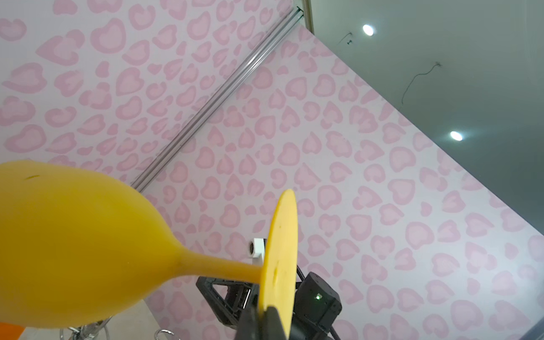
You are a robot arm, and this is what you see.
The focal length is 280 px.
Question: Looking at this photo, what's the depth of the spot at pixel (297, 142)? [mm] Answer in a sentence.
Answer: From the lens, the spot at pixel (297, 142) is about 893mm away.

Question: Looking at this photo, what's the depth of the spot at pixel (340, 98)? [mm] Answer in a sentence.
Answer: From the lens, the spot at pixel (340, 98) is about 880mm away.

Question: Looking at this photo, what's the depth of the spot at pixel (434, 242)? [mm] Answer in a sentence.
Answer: From the lens, the spot at pixel (434, 242) is about 791mm away.

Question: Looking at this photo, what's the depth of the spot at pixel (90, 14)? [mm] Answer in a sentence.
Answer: From the lens, the spot at pixel (90, 14) is about 490mm away.

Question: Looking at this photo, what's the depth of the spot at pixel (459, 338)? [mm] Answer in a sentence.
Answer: From the lens, the spot at pixel (459, 338) is about 749mm away.

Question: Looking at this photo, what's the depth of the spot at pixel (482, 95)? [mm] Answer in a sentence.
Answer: From the lens, the spot at pixel (482, 95) is about 2221mm away.

